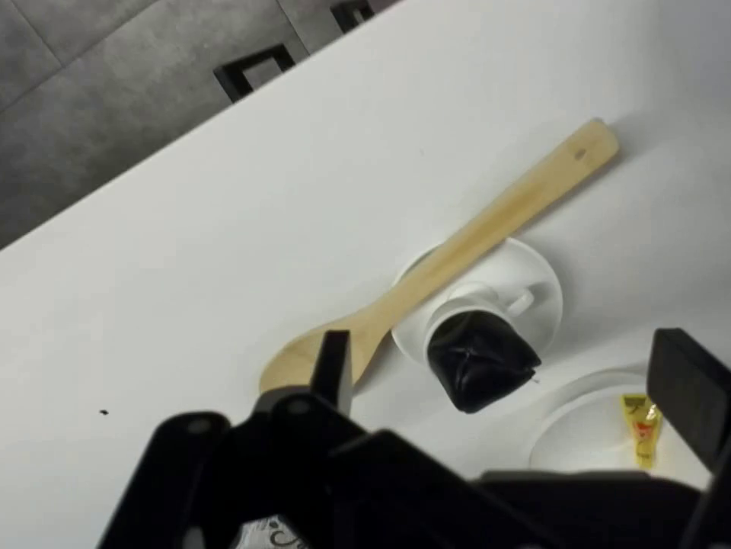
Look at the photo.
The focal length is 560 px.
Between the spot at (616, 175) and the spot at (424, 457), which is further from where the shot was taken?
the spot at (616, 175)
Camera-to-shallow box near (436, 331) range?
no shallow box in this image
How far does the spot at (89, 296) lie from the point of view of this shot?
42.8 centimetres
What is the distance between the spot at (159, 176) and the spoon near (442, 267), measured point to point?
19.5 centimetres
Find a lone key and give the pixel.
not in view
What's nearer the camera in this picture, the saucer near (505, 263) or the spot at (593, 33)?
the spot at (593, 33)
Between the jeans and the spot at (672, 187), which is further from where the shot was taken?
jeans not found
